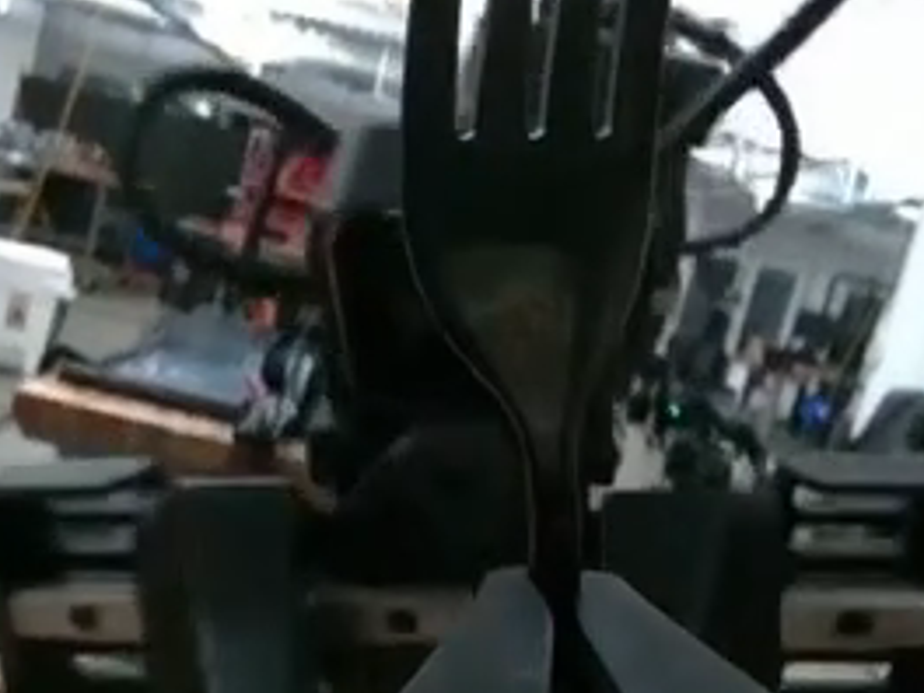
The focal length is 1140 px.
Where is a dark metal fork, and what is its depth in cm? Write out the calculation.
Location: (526, 183)
Edges: (402, 173), (645, 203)
Size in the image = √((645 − 402)² + (203 − 173)²) = 245 px
Real size ≈ 2.3 cm
Depth = focal length × real size ÷ size in the image = 1140 × 2.3 ÷ 245 = 10.7 cm
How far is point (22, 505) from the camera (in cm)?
21.8
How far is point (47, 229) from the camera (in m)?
5.354
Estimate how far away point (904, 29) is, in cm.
482.3
